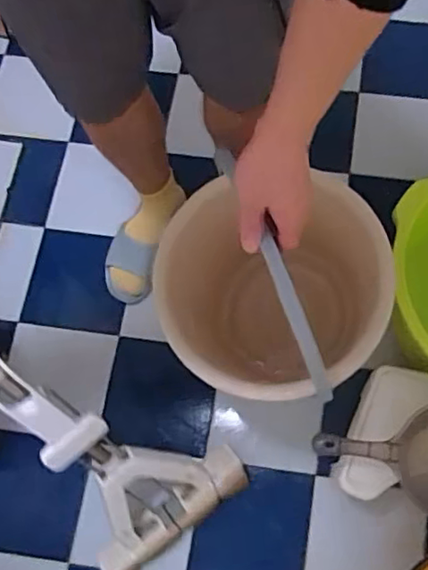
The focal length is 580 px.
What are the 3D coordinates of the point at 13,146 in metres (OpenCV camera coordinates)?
(-0.435, -0.305, 1.346)

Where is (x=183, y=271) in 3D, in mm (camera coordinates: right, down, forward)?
(-36, -18, 760)

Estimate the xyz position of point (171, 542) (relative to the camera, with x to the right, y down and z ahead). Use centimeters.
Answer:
(-7.0, 44.6, 101.7)

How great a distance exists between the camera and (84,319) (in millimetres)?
1203

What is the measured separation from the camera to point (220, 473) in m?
1.02

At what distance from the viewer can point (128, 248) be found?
1.19 m

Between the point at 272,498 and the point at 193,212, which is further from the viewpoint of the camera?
the point at 272,498

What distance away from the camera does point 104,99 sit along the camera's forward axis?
802 mm

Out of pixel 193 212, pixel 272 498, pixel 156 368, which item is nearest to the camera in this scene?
pixel 193 212

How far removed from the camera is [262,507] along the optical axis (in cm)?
104.5

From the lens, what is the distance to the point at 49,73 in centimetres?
76.9

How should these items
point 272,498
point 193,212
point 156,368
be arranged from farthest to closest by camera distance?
1. point 156,368
2. point 272,498
3. point 193,212

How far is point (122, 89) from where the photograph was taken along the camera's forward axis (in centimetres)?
79.1

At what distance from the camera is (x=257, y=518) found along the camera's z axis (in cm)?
104.0

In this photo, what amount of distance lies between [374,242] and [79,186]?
78.2 cm

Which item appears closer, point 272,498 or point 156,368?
point 272,498

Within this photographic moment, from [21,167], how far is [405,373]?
93.2 cm

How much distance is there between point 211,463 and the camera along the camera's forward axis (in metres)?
1.02

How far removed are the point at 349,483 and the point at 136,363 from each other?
1.604 feet

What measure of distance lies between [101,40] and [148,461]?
0.61m

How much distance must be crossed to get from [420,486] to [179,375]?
0.50 meters

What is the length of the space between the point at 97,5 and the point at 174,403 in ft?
2.33
